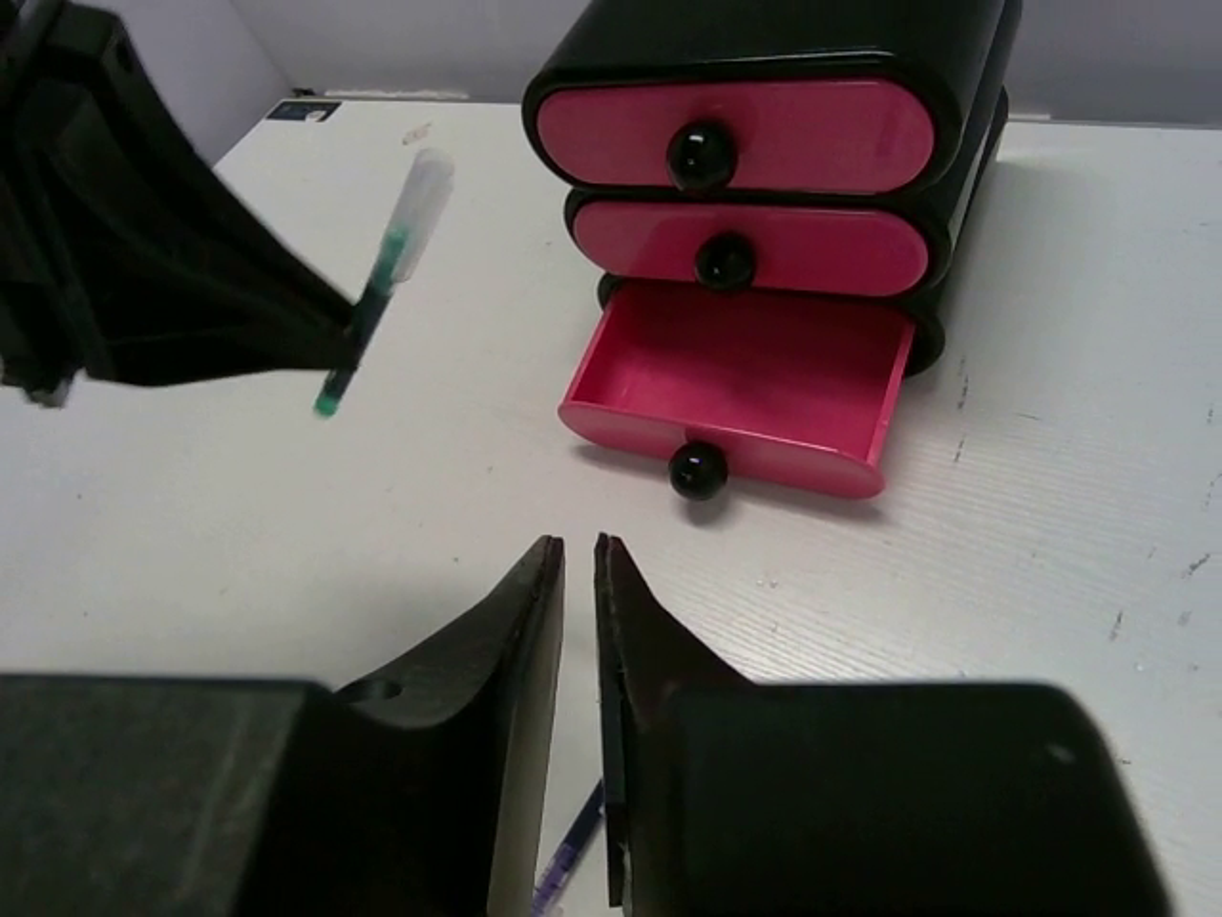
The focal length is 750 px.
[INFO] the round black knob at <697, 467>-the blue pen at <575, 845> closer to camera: blue pen
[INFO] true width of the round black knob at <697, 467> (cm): 2.9
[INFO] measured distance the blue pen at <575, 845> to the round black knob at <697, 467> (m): 0.181
